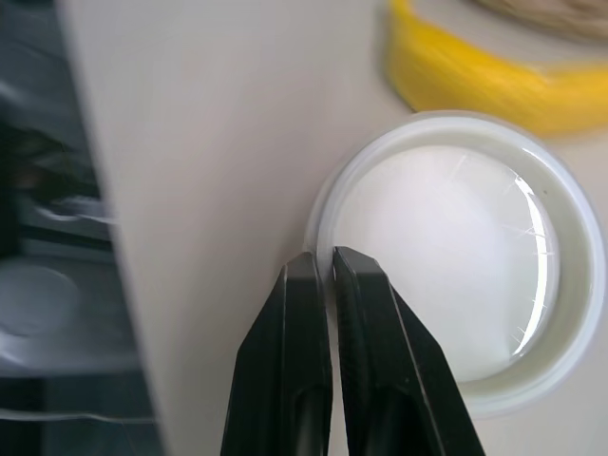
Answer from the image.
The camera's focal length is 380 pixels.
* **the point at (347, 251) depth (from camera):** 8.8 cm.
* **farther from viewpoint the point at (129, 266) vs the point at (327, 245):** The point at (129, 266).
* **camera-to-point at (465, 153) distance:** 11.5 cm.
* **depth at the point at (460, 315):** 10.8 cm.
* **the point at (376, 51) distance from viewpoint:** 19.6 cm.
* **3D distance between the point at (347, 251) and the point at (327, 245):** 1.0 cm.
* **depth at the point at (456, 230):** 11.2 cm.
